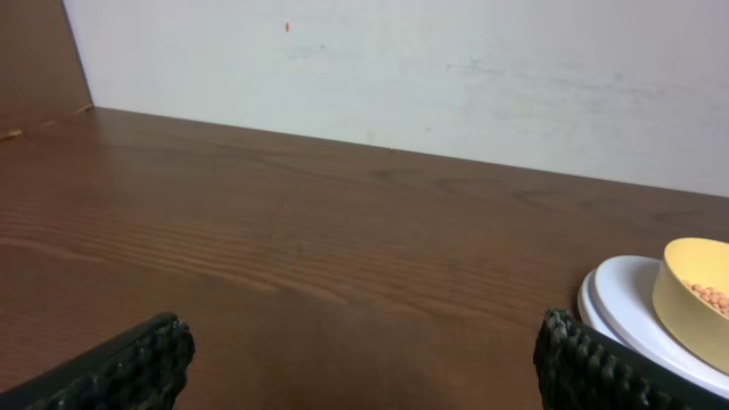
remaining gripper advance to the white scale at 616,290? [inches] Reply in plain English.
Moving straight along its axis, the tool tip reaches the level of the white scale at 616,290 after 7.1 in.
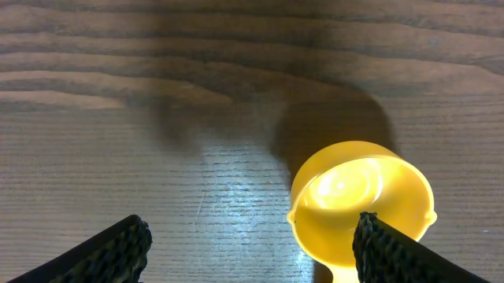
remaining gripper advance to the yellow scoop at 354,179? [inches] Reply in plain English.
Moving straight along its axis, the tool tip reaches the level of the yellow scoop at 354,179 after 1.8 in.
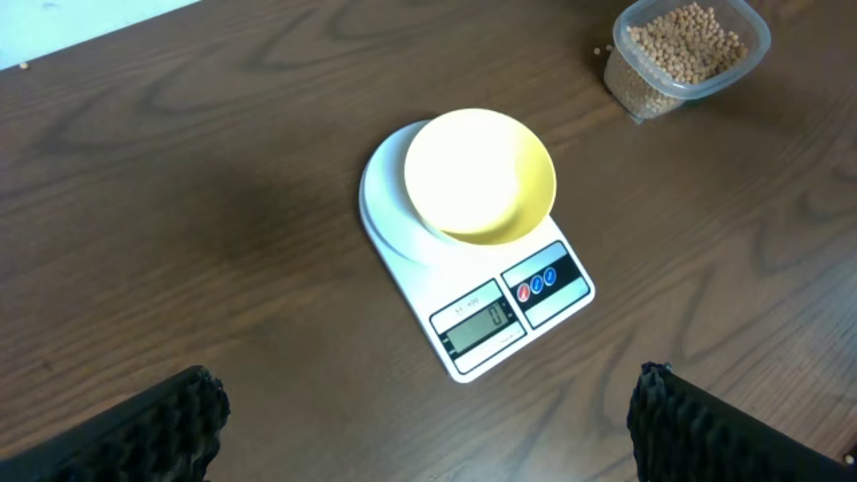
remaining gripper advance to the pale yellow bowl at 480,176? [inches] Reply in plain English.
Moving straight along its axis, the tool tip reaches the level of the pale yellow bowl at 480,176 after 11.8 in.
